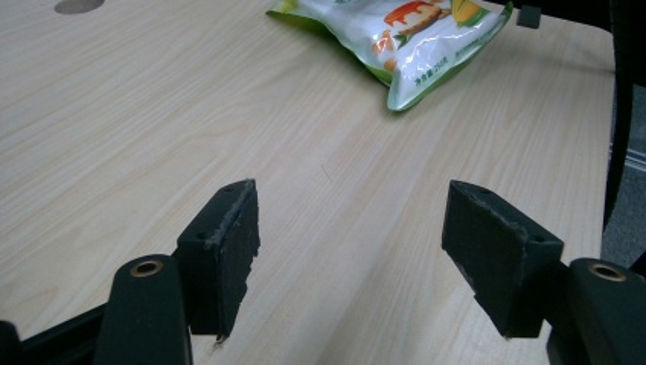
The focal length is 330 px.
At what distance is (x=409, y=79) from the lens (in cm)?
24.1

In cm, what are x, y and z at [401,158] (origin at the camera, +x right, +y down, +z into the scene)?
(5.4, -1.5, 22.2)

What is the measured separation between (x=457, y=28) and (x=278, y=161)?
6.83 inches

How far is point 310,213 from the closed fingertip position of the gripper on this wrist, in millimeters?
85

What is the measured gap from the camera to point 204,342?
0.490 ft

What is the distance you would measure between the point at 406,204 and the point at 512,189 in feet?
0.23

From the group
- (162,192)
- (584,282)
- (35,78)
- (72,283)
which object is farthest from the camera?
(35,78)

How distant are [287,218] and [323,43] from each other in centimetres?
19.5

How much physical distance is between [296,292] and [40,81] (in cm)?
28.3

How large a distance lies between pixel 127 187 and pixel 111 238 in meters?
0.04

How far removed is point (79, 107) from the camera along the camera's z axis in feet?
0.83

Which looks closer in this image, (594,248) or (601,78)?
(594,248)

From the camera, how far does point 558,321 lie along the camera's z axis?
0.218 ft

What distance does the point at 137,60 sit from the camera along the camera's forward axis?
0.29m

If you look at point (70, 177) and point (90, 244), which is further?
point (70, 177)

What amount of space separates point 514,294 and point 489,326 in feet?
0.33

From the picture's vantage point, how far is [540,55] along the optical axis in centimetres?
30.4

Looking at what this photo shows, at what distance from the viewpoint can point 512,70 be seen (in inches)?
11.36

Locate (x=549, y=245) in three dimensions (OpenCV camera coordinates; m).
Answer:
(0.047, 0.013, 0.068)

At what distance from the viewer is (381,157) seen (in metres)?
0.22

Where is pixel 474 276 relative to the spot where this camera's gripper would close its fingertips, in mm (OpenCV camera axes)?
(29, 18, -26)

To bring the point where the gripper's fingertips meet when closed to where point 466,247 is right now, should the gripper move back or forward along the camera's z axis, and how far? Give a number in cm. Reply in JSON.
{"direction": "back", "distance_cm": 2.3}

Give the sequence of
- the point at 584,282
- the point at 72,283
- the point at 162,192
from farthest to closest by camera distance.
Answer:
the point at 162,192 → the point at 72,283 → the point at 584,282

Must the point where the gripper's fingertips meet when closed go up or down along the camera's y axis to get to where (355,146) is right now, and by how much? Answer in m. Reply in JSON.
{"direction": "up", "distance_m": 0.031}

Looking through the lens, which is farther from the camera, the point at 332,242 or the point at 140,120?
the point at 140,120

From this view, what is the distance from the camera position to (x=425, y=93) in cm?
25.1

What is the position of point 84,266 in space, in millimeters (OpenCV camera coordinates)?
(-126, 45, 173)
